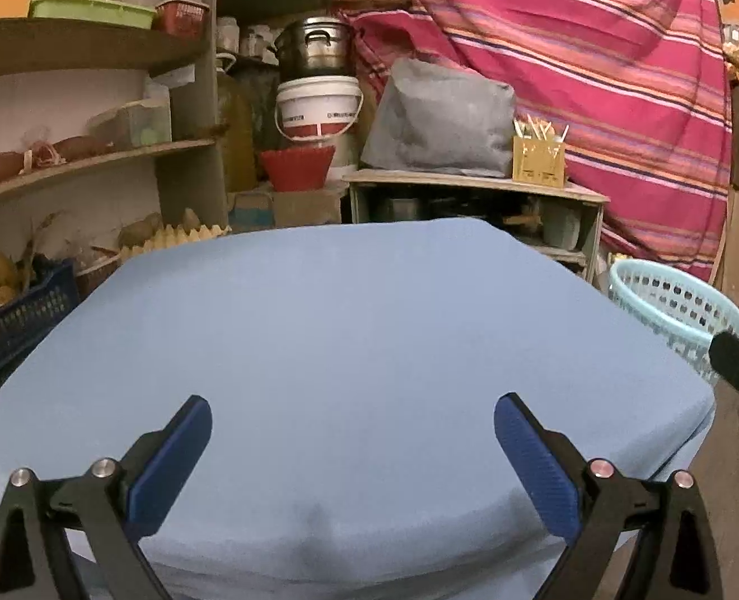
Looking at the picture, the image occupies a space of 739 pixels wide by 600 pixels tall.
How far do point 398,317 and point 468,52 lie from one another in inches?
46.72

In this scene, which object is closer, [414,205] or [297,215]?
[297,215]

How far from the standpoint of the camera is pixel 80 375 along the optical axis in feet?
0.80

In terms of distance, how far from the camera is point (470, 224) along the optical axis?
2.107ft

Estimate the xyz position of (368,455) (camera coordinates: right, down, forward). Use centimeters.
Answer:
(0.0, 9.4, 19.2)

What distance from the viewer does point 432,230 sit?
61.1 centimetres

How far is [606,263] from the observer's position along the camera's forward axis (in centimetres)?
122.0

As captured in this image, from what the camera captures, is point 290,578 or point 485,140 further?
point 485,140

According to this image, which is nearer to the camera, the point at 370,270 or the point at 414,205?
the point at 370,270

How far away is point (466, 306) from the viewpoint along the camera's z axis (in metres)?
0.35

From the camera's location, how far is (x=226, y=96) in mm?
886

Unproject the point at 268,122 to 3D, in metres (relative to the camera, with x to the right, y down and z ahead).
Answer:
(-0.368, -0.658, 1.118)

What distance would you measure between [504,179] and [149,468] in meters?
1.01

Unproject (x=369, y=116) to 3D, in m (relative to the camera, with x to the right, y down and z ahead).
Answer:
(0.008, -0.665, 1.124)

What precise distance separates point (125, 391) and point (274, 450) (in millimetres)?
154

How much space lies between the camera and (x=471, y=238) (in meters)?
0.57

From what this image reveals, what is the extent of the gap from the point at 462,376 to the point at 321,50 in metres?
1.12

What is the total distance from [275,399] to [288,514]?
3.82 inches

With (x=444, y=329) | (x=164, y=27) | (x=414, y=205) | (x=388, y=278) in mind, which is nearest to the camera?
(x=444, y=329)

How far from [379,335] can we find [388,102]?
94.6 centimetres

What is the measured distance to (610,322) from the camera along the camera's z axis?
1.007 feet

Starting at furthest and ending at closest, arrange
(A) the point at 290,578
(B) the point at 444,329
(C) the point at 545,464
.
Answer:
(B) the point at 444,329 > (A) the point at 290,578 > (C) the point at 545,464

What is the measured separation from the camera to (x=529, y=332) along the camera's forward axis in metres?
0.30
